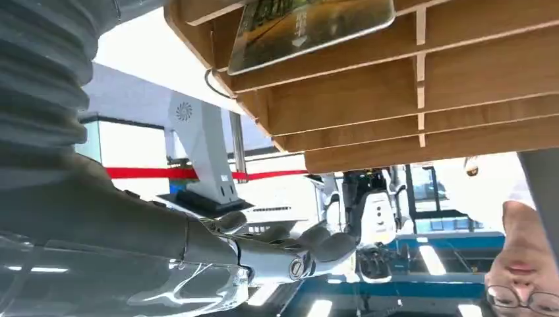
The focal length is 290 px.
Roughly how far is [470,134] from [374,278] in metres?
1.94

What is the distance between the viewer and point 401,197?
207.2 centimetres

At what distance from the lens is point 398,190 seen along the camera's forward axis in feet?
6.72

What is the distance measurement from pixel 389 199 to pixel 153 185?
2.81 meters

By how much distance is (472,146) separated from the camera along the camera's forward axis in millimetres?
192

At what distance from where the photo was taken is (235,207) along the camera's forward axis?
55.95 inches

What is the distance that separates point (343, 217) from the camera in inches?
76.35

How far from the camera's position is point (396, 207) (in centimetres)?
205.3

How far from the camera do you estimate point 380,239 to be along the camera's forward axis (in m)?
1.90

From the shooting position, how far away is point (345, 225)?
195.1 centimetres

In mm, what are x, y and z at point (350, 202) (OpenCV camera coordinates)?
(483, 287, 1960)

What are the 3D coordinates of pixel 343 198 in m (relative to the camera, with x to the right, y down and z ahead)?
(0.439, 0.260, 1.964)
